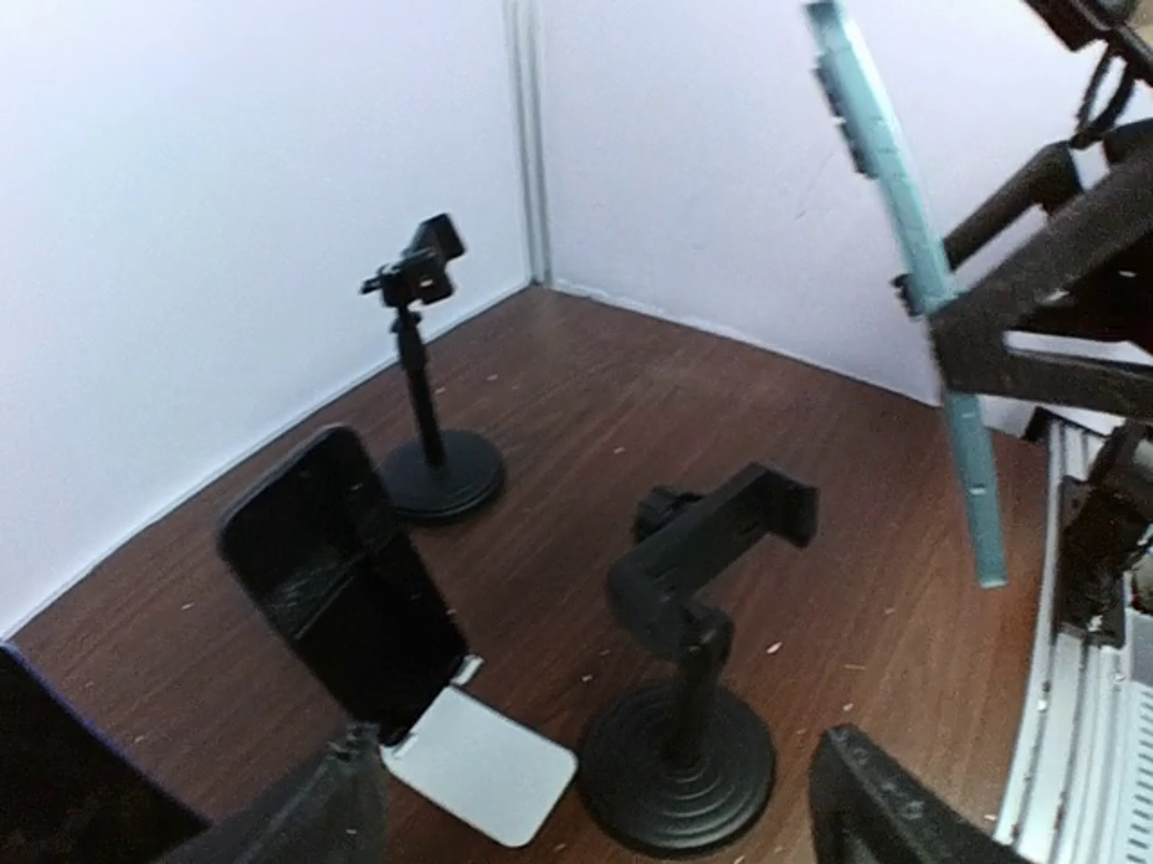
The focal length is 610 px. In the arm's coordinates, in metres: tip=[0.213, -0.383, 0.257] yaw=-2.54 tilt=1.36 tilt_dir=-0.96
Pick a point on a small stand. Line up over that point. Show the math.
Small stand: at (442, 476)
Where the gripper would land: below the picture
Offset right in the picture ≈ -0.139 m
Offset up in the picture ≈ 0.347 m
Picture right, in the arm's axes = (cos(yaw), sin(yaw)) = (cos(-2.54), sin(-2.54)) = (-0.824, -0.566)
Picture up, in the arm's axes = (-sin(yaw), cos(yaw)) = (0.566, -0.824)
Move = offset right × picture right + offset up × picture up = -0.139 × (-0.824, -0.566) + 0.347 × (0.566, -0.824) = (0.311, -0.207) m
Target = tip + move = (0.213, -0.383) + (0.311, -0.207) = (0.524, -0.590) m
Distance to move = √(0.311² + (-0.207)²) = 0.374 m
Already lined up (within 0.02 m)? 0.374 ≥ 0.02, so no
